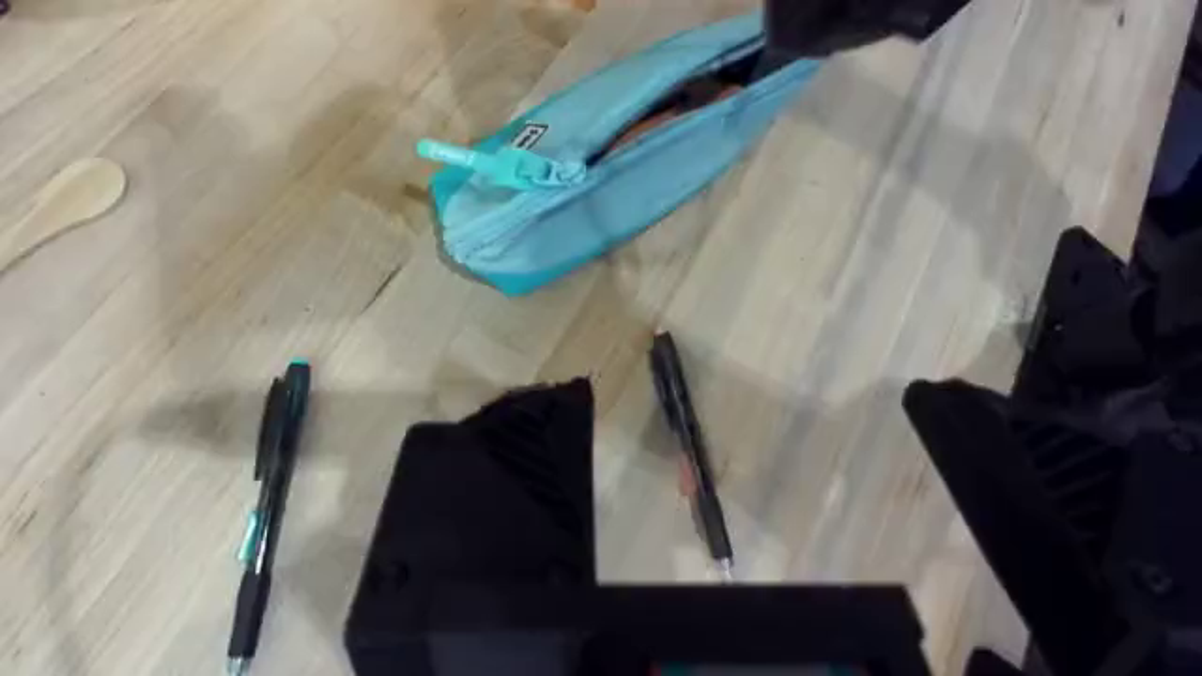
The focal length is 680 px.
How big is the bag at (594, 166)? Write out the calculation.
Physical span ≈ 21.3 cm
Endpoints: (439, 231), (812, 76)
Apparent span = √((812 − 439)² + (231 − 76)²) = 404 px
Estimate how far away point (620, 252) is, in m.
0.396
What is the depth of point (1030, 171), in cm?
53.3
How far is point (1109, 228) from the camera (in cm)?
55.1
